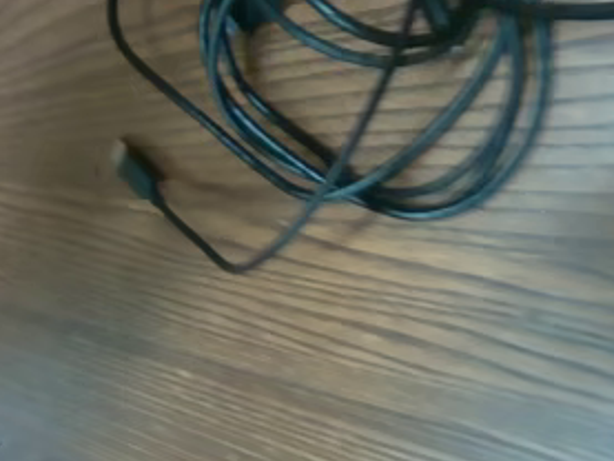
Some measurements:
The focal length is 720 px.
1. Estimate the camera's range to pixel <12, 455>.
45.5 cm
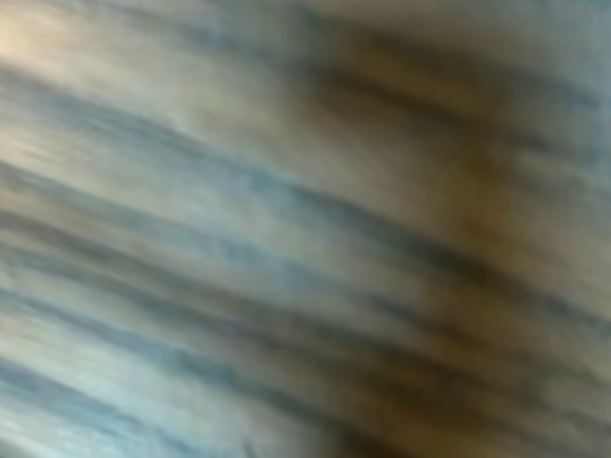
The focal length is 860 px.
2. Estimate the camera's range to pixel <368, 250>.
9.2 cm
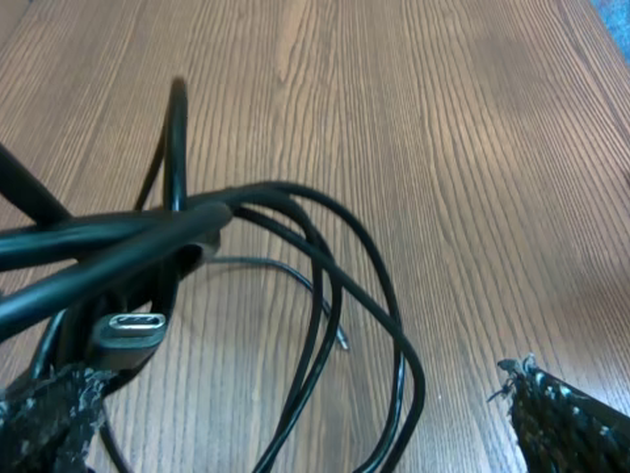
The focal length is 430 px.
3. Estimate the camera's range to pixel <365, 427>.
31.2 cm
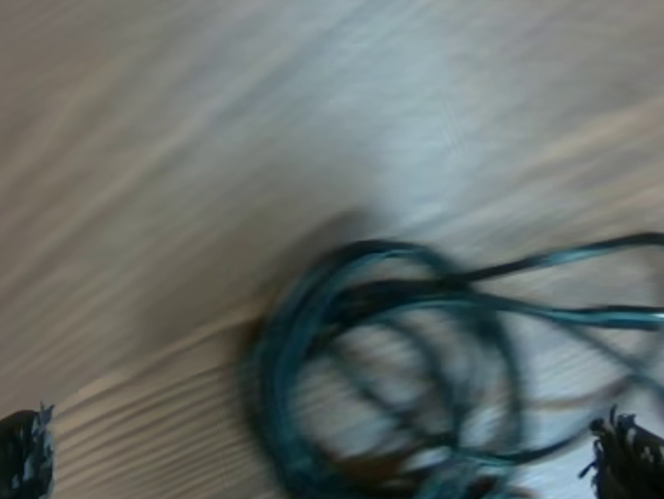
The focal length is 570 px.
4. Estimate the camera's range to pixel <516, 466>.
26.0 cm
